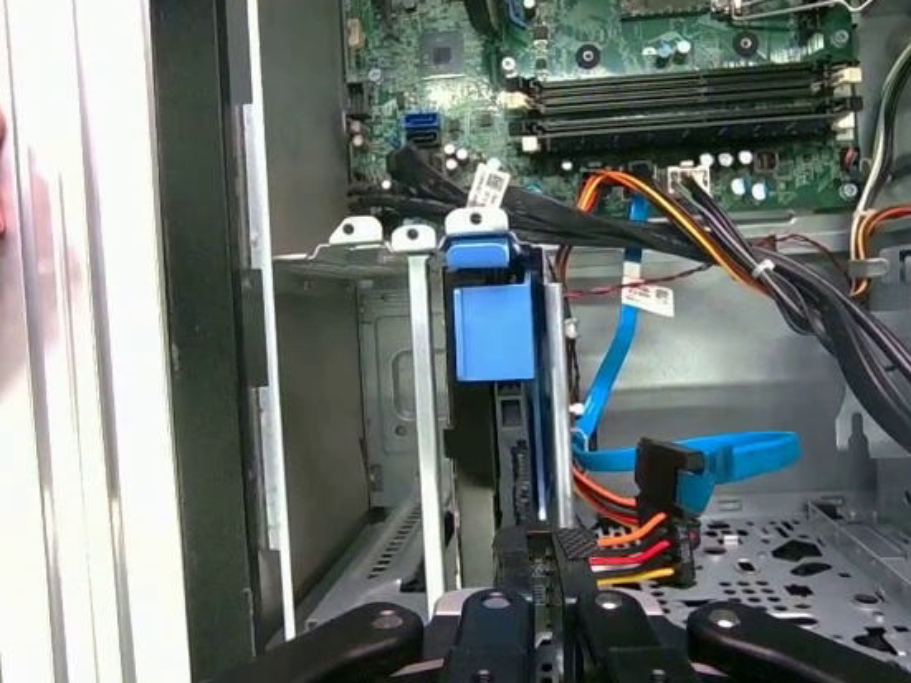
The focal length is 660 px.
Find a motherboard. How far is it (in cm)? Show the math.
Position in the image: (541, 42)
Edge pixels: (346, 57), (853, 57)
Span in pixels = 853 − 346 = 507 px
Physical span ≈ 24.4 cm
Distance = focal length × physical span / span in pixels = 660 × 24.4 / 507 = 31.8 cm
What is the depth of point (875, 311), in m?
0.282
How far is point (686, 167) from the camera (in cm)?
29.8
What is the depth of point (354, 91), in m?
0.321
